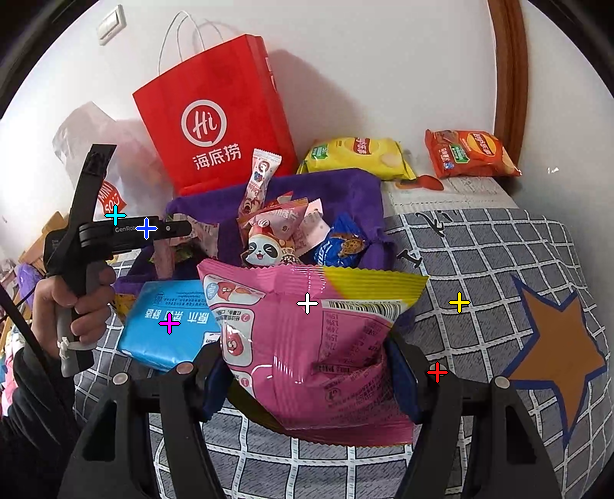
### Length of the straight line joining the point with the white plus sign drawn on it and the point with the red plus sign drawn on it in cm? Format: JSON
{"answer_cm": 6}

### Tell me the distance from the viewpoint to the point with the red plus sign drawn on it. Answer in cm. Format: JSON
{"answer_cm": 7}

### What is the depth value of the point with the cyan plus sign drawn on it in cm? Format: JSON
{"answer_cm": 37}

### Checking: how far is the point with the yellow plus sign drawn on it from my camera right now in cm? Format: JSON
{"answer_cm": 19}

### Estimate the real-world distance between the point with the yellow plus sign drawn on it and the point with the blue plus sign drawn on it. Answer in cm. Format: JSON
{"answer_cm": 30}

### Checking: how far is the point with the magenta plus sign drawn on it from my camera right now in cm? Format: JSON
{"answer_cm": 17}

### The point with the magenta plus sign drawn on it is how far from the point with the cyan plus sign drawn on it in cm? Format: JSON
{"answer_cm": 40}

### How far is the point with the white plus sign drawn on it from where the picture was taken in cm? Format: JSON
{"answer_cm": 9}

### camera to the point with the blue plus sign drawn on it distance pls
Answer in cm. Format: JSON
{"answer_cm": 18}

